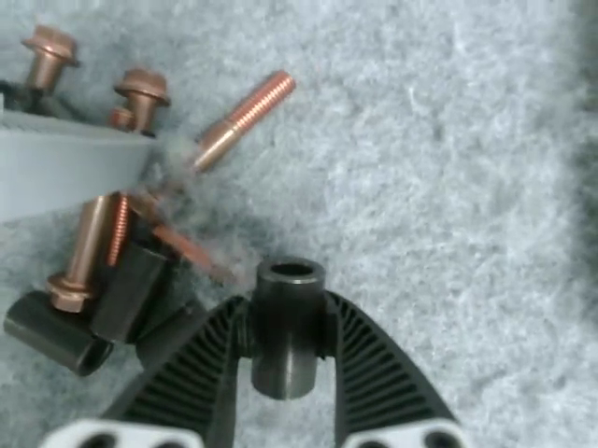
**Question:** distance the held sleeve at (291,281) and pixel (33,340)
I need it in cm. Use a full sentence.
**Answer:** As the crow flies, the held sleeve at (291,281) to pixel (33,340) is 10.2cm.

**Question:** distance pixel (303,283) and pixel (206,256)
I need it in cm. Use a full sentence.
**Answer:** As the crow flies, pixel (303,283) to pixel (206,256) is 5.6cm.

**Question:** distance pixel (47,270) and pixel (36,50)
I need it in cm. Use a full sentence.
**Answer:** As the crow flies, pixel (47,270) to pixel (36,50) is 8.4cm.

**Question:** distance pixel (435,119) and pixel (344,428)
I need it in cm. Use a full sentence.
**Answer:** As the crow flies, pixel (435,119) to pixel (344,428) is 11.6cm.

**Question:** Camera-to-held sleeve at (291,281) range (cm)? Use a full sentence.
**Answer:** Looking through the camera, the held sleeve at (291,281) is about 11.2cm away.

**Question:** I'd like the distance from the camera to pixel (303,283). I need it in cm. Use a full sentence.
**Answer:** The z-distance from the camera to pixel (303,283) is 11.2cm.

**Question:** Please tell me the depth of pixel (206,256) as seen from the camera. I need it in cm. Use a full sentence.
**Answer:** The z-distance from the camera to pixel (206,256) is 15.5cm.

